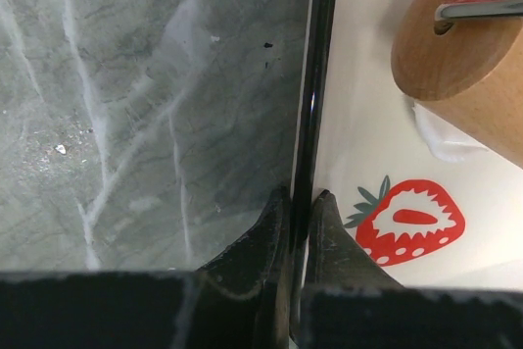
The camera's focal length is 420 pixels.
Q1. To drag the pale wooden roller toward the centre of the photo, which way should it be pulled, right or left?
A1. Left.

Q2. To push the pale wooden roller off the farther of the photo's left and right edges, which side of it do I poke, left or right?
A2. Right.

